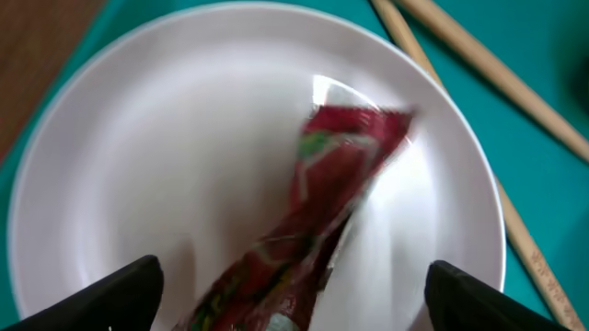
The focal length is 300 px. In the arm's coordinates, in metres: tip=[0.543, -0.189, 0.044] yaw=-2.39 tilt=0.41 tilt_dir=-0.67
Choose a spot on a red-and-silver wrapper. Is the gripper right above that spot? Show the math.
Red-and-silver wrapper: pixel (336, 194)
Spot straight below the gripper: (293, 268)
Gap right in the picture ≈ 0.014 m
Gap up in the picture ≈ 0.022 m
Picture right, in the arm's axes = (cos(yaw), sin(yaw)) = (cos(-2.39), sin(-2.39)) = (-0.731, -0.683)
Picture up, in the arm's axes = (-sin(yaw), cos(yaw)) = (0.683, -0.731)
Move = gap right × picture right + gap up × picture up = 0.014 × (-0.731, -0.683) + 0.022 × (0.683, -0.731) = (0.005, -0.026) m
New position = tip + move = (0.543, -0.189) + (0.005, -0.026) = (0.548, -0.215) m
Distance to move = √(0.005² + (-0.026)²) = 0.026 m
Lined up (within 0.02 m)? 0.026 ≥ 0.02, so no
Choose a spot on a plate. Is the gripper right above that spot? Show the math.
Plate: pixel (167, 156)
Spot straight below the gripper: (293, 268)
Gap right in the picture ≈ -0.059 m
Gap up in the picture ≈ 0.035 m
Picture right, in the arm's axes = (cos(yaw), sin(yaw)) = (cos(-2.39), sin(-2.39)) = (-0.731, -0.683)
Picture up, in the arm's axes = (-sin(yaw), cos(yaw)) = (0.683, -0.731)
Move = gap right × picture right + gap up × picture up = -0.059 × (-0.731, -0.683) + 0.035 × (0.683, -0.731) = (0.067, 0.015) m
New position = tip + move = (0.543, -0.189) + (0.067, 0.015) = (0.610, -0.174) m
Distance to move = √(0.067² + 0.015²) = 0.069 m
Lined up (within 0.02 m)? 0.069 ≥ 0.02, so no
